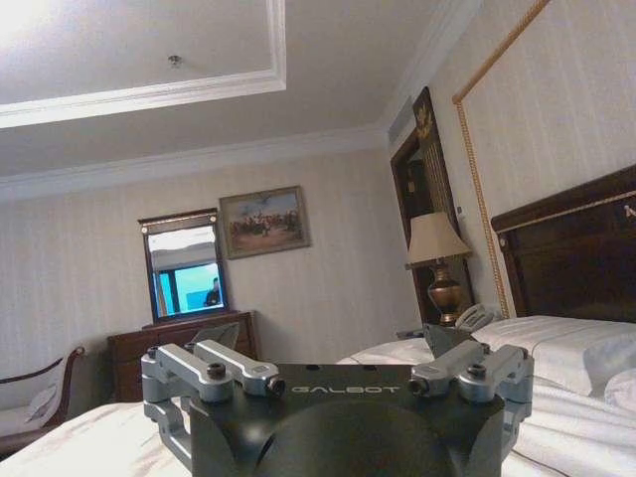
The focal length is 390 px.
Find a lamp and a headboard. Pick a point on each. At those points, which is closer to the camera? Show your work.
Lamp: at (435, 242), depth ≈ 237.1 cm
Headboard: at (568, 242), depth ≈ 158.2 cm
Comparison: 158.2 < 237.1
Closer: headboard
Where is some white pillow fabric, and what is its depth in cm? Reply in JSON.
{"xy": [577, 353], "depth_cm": 112.7}
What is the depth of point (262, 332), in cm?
358.8
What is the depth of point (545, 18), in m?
1.57
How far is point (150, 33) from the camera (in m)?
2.25
